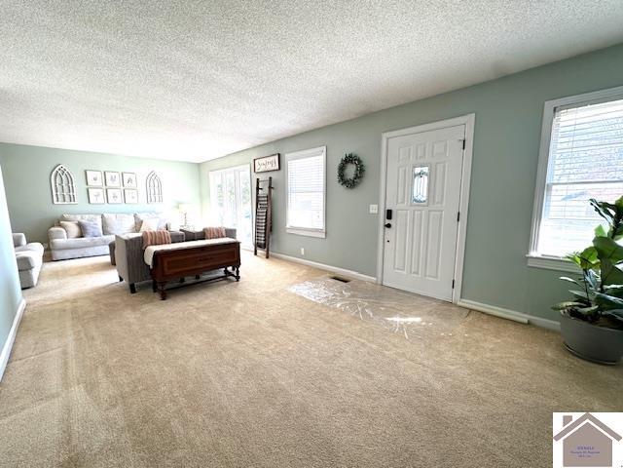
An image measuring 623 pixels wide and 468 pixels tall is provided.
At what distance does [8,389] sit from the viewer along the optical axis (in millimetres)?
1691

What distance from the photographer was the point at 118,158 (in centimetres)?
645

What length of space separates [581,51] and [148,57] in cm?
371

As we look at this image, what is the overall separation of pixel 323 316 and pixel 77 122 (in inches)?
185

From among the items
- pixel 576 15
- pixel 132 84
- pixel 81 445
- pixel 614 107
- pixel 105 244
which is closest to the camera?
pixel 81 445

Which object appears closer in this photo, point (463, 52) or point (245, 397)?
point (245, 397)

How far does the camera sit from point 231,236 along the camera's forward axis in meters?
4.80

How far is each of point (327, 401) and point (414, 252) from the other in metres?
2.33

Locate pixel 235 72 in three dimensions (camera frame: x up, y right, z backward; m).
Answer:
(1.58, -0.75, -2.46)

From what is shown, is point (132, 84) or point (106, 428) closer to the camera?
point (106, 428)

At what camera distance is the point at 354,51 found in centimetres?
212

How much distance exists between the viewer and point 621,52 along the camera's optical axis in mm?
2027

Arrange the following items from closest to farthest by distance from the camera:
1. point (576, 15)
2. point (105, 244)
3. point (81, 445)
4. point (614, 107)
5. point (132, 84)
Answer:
1. point (81, 445)
2. point (576, 15)
3. point (614, 107)
4. point (132, 84)
5. point (105, 244)

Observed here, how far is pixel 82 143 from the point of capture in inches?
209

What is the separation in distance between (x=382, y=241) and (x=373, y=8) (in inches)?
104

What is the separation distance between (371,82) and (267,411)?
3081mm

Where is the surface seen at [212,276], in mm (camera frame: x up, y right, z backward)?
(-712, -1660, -4211)

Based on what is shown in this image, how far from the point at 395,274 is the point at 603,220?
6.78ft

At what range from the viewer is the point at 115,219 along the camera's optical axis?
19.9 ft

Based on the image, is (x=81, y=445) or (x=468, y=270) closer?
(x=81, y=445)

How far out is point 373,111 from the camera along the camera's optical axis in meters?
3.58

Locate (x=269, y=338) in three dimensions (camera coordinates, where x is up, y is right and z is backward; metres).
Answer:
(-0.97, -0.39, -2.31)

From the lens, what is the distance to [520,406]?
1551mm
